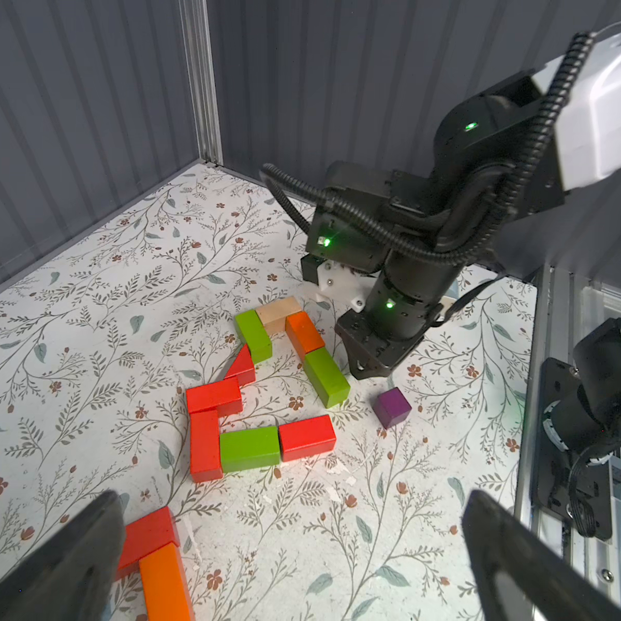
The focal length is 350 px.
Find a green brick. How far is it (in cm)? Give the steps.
Pixel: (248, 449)
Endpoints: (220, 453), (279, 445)
Span in the image = √((279 - 220)² + (453 - 445)²) = 60 px
Physical span ≈ 6.0 cm
Distance from the camera = focal length · physical span / span in the image = 350 · 6.0 / 60 = 35.0 cm
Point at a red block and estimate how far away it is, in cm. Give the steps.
Pixel: (307, 436)
Endpoints: (280, 444), (334, 432)
Span in the image = √((334 - 280)² + (444 - 432)²) = 55 px
Physical span ≈ 5.8 cm
Distance from the camera = focal length · physical span / span in the image = 350 · 5.8 / 55 = 36.9 cm
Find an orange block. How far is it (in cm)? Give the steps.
Pixel: (162, 567)
Endpoints: (143, 590), (186, 581)
Span in the image = √((186 - 143)² + (590 - 581)²) = 44 px
Physical span ≈ 3.4 cm
Distance from the camera = focal length · physical span / span in the image = 350 · 3.4 / 44 = 27.0 cm
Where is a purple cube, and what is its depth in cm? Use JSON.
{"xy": [393, 408], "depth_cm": 39.2}
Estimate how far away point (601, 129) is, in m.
0.19
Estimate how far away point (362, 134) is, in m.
0.63
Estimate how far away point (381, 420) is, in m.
0.41
